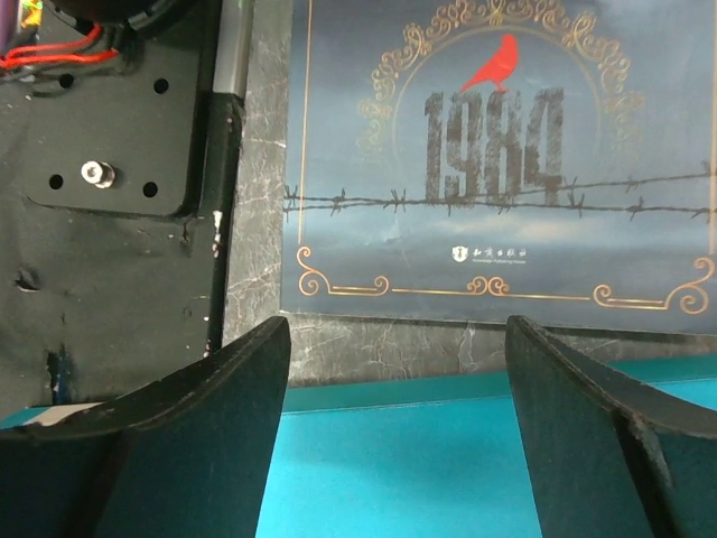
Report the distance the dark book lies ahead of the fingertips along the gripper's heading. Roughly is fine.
The dark book is 2 inches ahead.
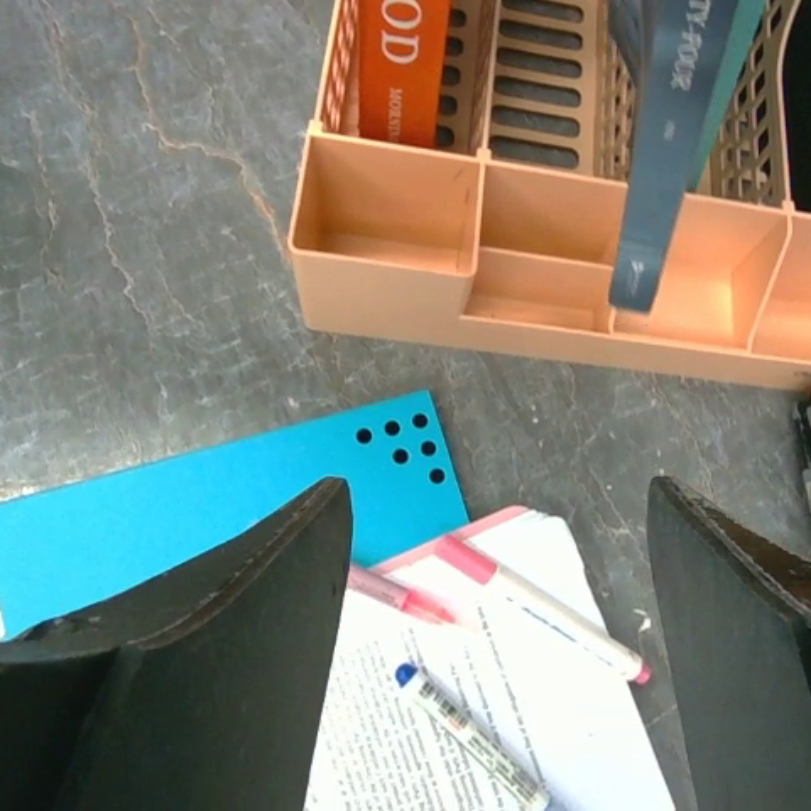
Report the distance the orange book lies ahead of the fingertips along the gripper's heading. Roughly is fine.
The orange book is 10 inches ahead.
